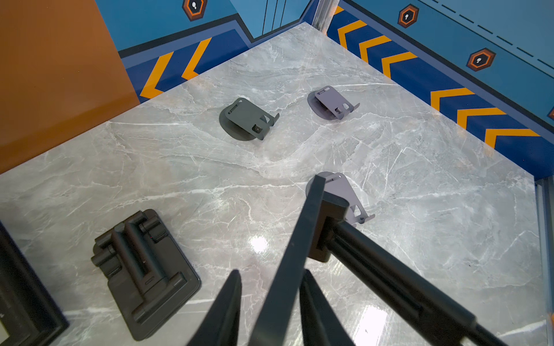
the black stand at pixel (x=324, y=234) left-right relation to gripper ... right
